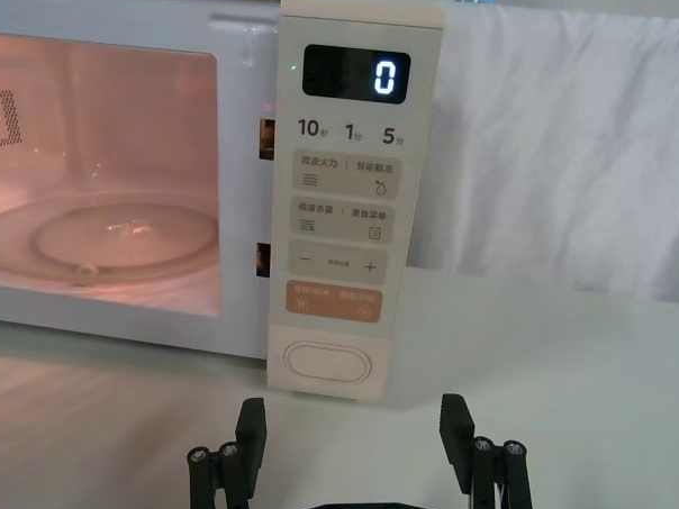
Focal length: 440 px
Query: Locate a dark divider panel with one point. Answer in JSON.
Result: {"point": null}
Query: Is a button visible? Answer in JSON.
Result: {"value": true}
Query: How far from the camera would you say the spot at x=296, y=393 is in mm? Answer in JSON.
Result: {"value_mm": 320}
Query: what is distance of the spot at x=600, y=58 to the camera
[mm] Answer in JSON.
Result: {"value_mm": 519}
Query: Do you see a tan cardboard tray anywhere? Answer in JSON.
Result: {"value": false}
Query: How far back from the lens is the control panel in mm? Answer in JSON.
Result: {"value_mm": 245}
